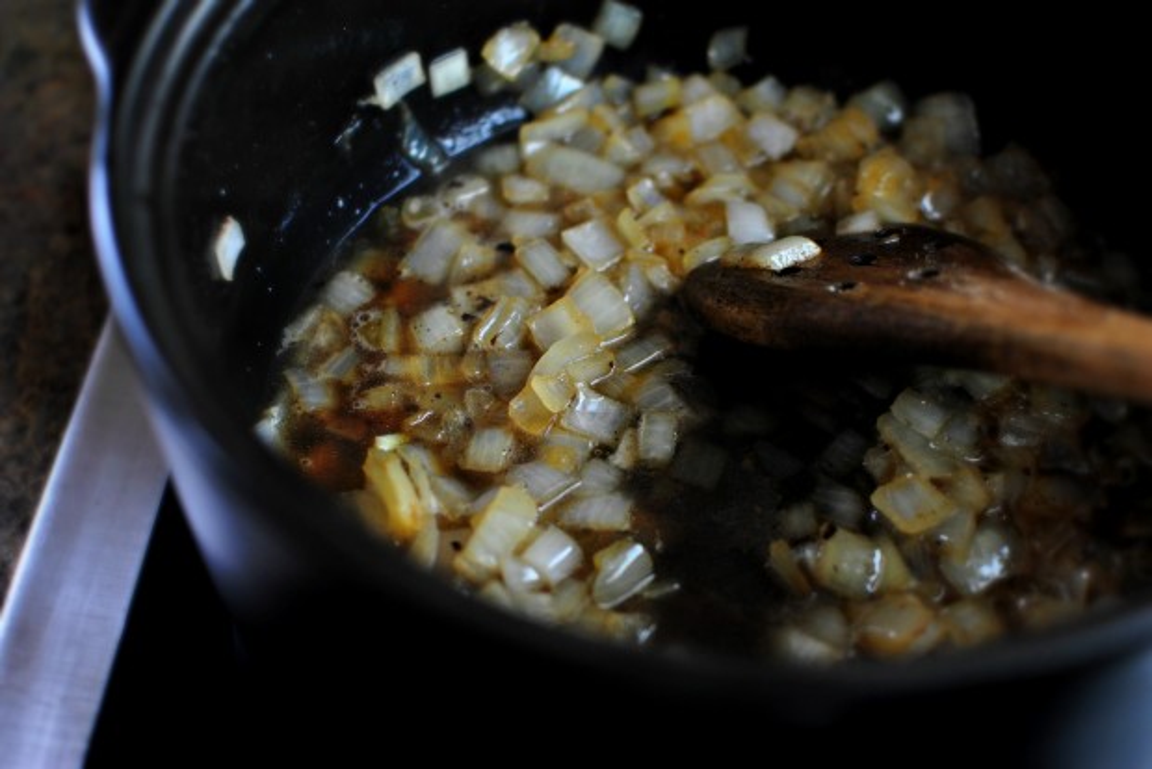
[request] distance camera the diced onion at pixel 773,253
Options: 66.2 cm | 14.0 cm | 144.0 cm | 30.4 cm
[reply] 30.4 cm
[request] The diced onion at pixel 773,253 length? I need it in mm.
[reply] 15 mm.
